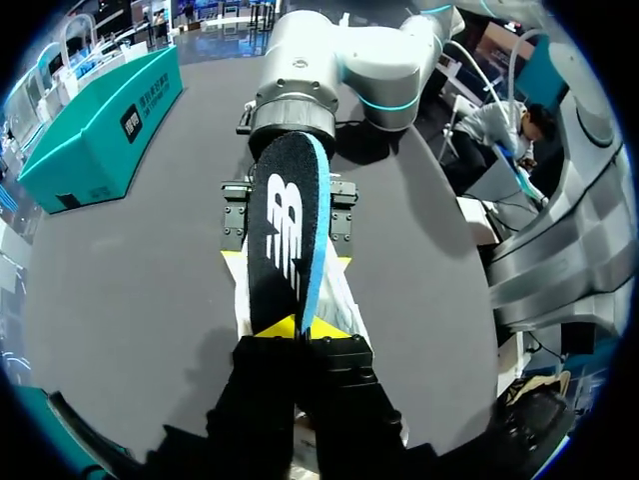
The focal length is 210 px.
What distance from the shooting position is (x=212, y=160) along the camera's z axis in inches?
11.40

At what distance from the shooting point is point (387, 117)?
26.6cm

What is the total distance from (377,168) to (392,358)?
11.68 inches

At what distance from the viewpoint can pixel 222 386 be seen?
170 millimetres

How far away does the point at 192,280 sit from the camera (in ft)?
0.700

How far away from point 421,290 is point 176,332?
12.36 inches

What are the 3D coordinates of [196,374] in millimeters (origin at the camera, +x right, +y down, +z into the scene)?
(-126, 147, 169)

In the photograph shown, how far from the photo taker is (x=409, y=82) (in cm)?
18.9

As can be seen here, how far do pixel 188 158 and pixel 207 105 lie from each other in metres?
0.177

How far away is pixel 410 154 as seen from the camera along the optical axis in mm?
384

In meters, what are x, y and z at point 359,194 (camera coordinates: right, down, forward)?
(0.071, -0.067, 0.308)

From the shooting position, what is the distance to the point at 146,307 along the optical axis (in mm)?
186

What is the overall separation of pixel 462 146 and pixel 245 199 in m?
1.436

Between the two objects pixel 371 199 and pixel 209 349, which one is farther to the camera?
pixel 371 199

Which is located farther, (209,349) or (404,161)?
(404,161)

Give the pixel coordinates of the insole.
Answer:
(286, 216)

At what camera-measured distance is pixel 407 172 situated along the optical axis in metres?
0.355

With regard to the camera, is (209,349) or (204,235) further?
(204,235)
